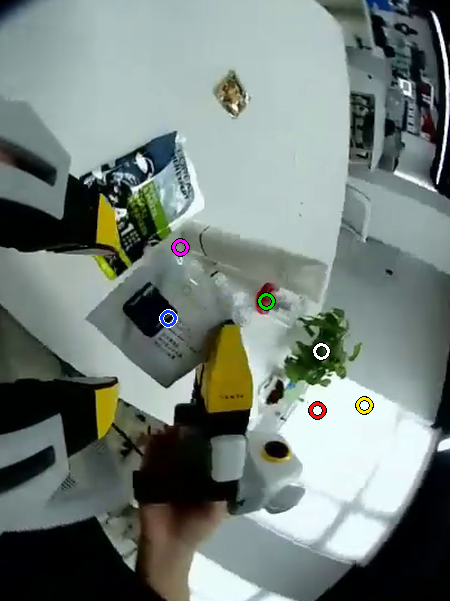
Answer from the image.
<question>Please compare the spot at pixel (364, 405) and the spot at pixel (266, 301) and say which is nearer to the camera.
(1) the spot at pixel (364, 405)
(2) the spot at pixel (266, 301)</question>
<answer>2</answer>
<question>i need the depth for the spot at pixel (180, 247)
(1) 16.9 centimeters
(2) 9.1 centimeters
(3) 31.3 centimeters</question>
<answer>3</answer>
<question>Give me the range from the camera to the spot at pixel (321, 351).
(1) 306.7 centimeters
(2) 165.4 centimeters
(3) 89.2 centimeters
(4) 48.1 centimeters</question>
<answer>3</answer>
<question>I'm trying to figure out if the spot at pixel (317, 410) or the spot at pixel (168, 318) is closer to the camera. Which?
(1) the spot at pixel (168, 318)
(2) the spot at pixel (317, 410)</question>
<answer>1</answer>
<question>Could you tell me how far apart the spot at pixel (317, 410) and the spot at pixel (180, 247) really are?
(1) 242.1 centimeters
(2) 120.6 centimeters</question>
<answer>1</answer>
